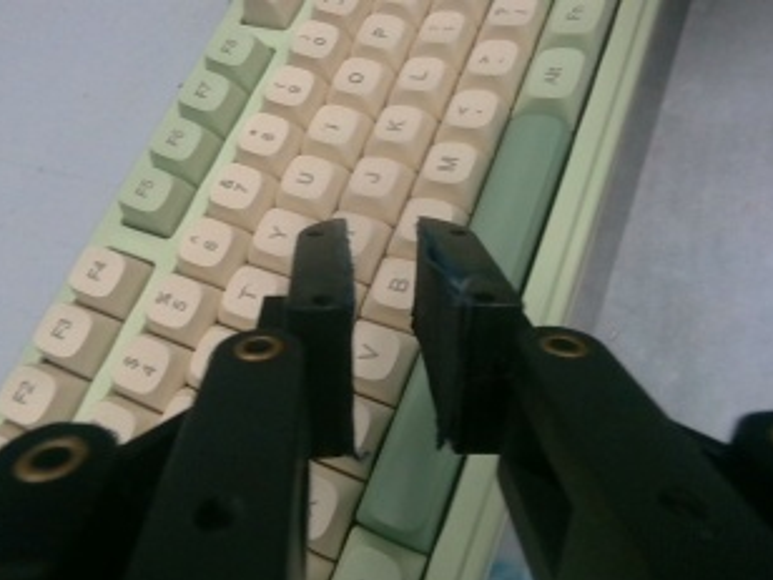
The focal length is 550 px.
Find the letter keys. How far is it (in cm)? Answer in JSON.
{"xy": [325, 139], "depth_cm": 16.1}
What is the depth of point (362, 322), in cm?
13.7
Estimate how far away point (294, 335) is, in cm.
8.1
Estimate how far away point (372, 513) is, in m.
0.119
